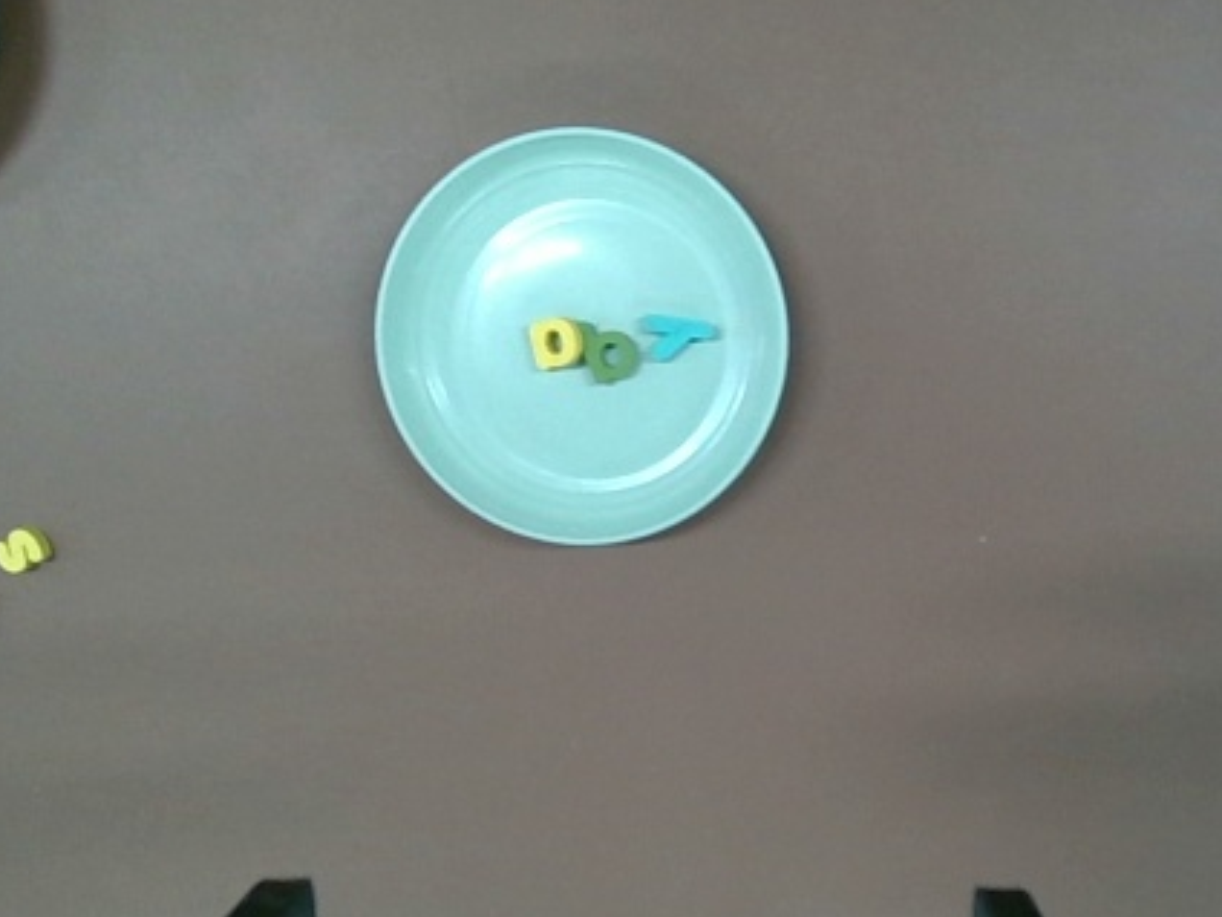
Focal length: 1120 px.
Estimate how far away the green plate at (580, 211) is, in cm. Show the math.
Physical size ≈ 20.2 cm
Edge pixels: (433, 188), (731, 486)
Size in the image = √((731 − 433)² + (486 − 188)²) = 421 px
Depth = focal length × physical size ÷ size in the image = 1120 × 20.2 ÷ 421 = 53.7 cm
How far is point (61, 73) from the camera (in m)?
0.55
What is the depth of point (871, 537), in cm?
57.6
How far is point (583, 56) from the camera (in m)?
0.54
